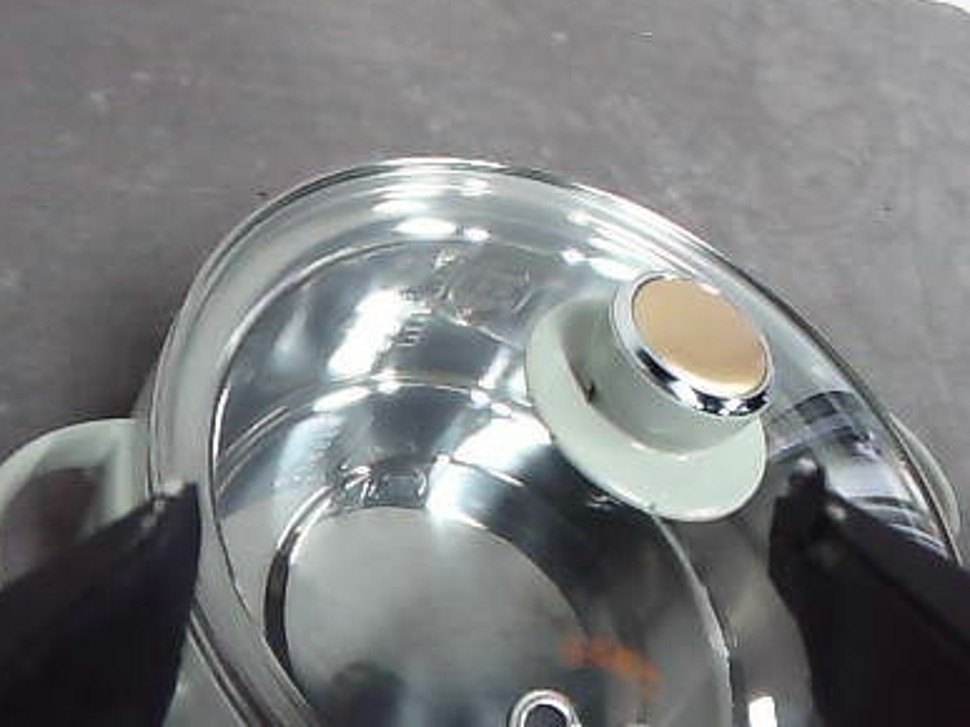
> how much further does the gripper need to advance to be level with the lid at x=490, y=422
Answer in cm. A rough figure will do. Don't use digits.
twenty-four centimetres
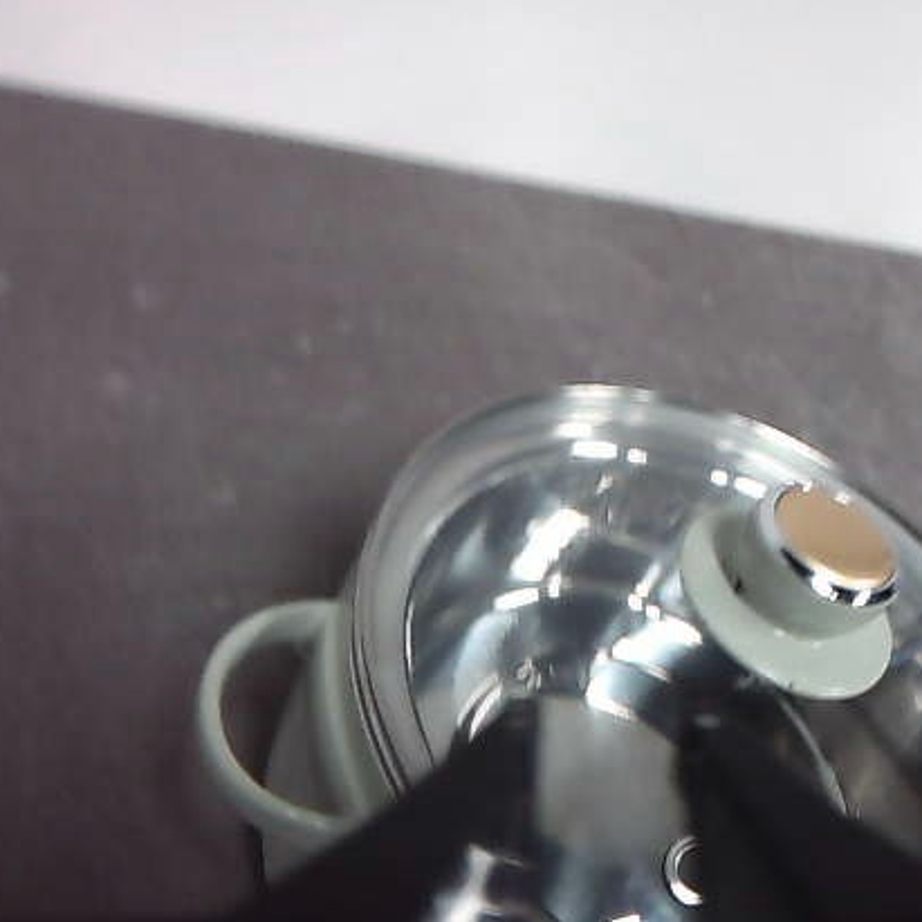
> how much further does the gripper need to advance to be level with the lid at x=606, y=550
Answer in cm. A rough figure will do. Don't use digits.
twenty-five centimetres
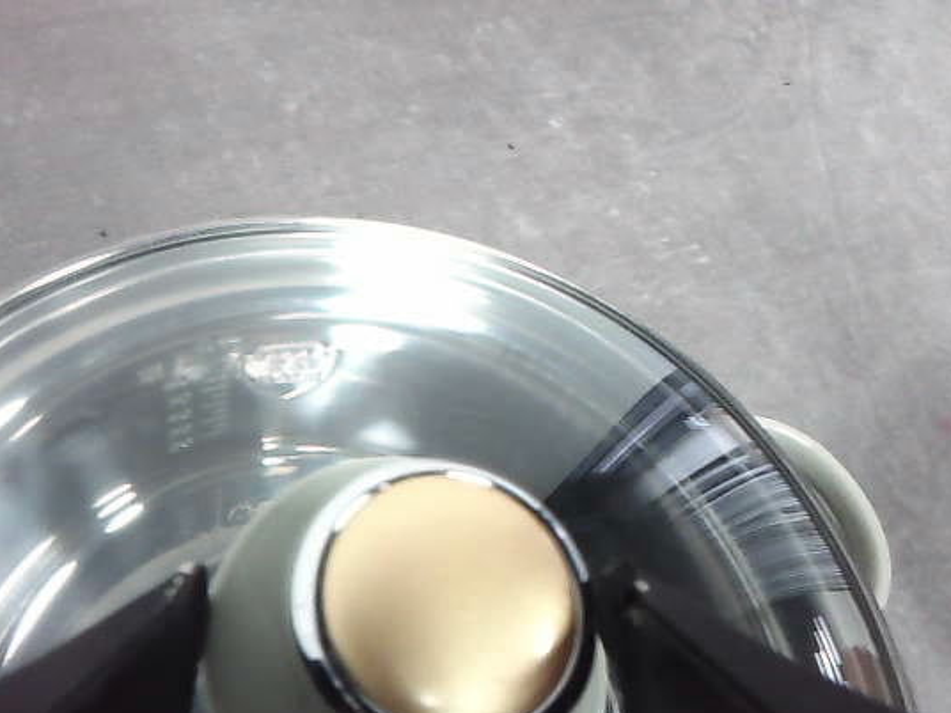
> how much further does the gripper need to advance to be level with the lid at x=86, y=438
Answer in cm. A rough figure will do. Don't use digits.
seven centimetres
